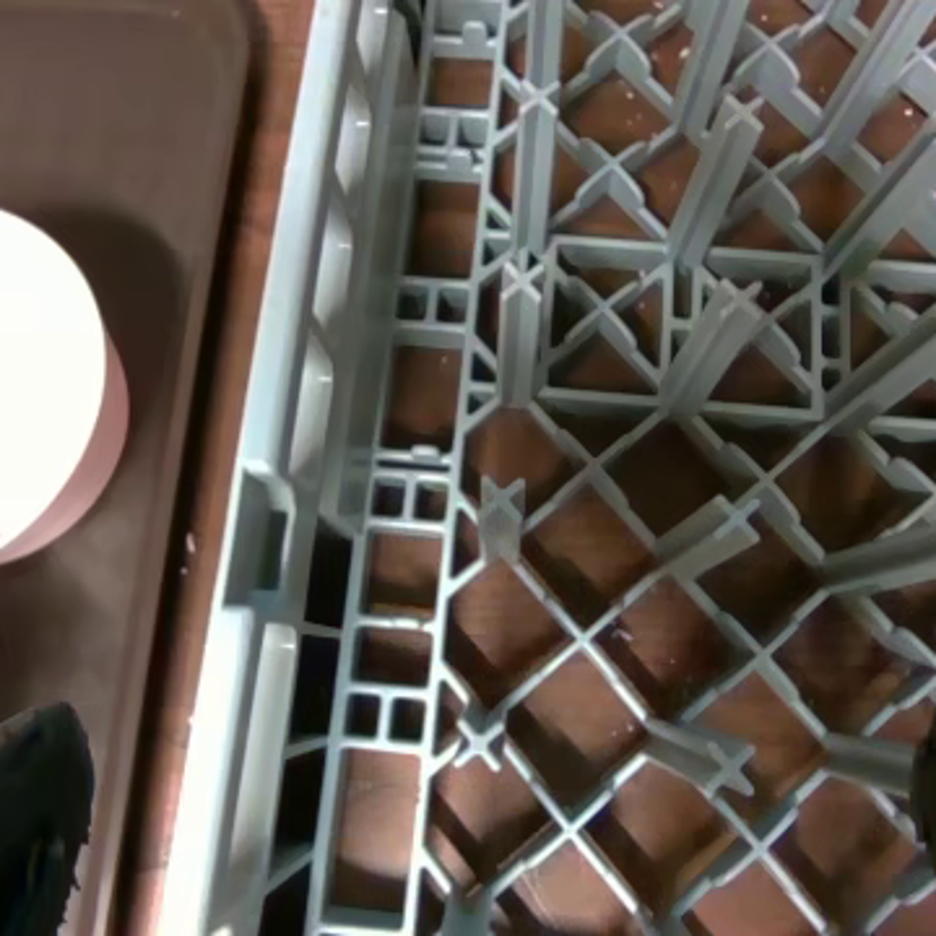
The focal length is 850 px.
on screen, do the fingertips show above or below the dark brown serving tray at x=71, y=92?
In the photo, the fingertips are below the dark brown serving tray at x=71, y=92.

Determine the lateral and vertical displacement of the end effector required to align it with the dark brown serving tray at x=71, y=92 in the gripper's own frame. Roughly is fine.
It's 6 inches left and 3 inches up.

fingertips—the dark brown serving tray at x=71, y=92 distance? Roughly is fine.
About 13 inches straight-line.

